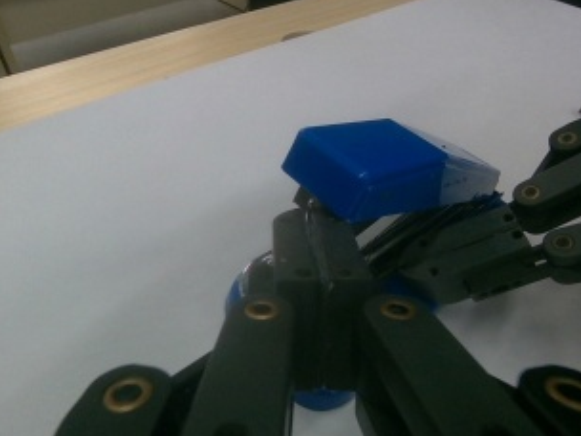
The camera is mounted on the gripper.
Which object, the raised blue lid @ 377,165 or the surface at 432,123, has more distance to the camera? The surface at 432,123.
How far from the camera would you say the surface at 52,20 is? 116.2 centimeters.
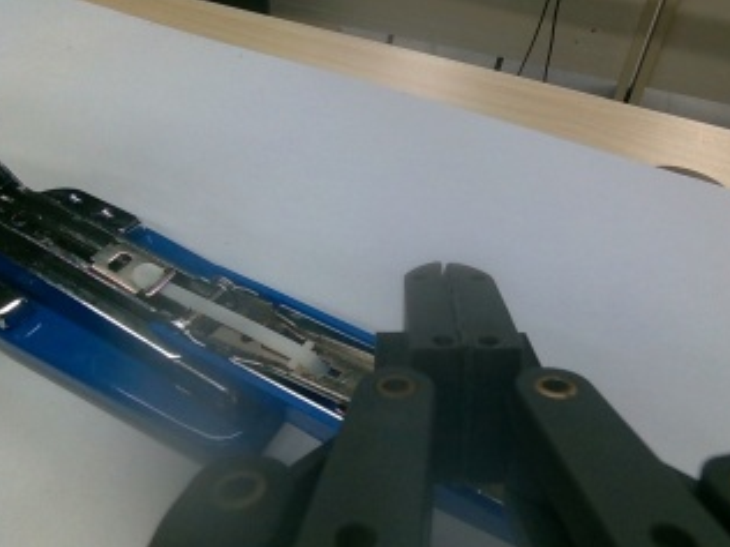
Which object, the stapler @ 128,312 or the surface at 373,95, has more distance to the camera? The surface at 373,95.
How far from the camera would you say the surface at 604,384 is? 14.7 centimeters.
